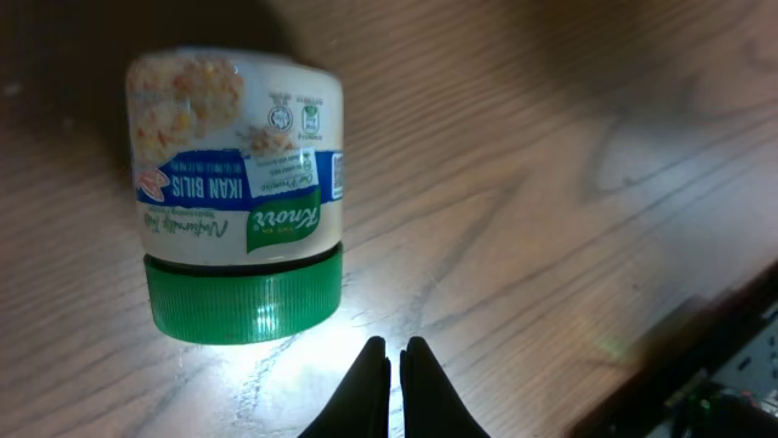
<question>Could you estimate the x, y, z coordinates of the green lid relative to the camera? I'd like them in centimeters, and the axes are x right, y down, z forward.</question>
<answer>[-4.9, 2.6, 11.4]</answer>
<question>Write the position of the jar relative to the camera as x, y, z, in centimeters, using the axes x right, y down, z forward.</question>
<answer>[-4.2, -2.9, 10.5]</answer>
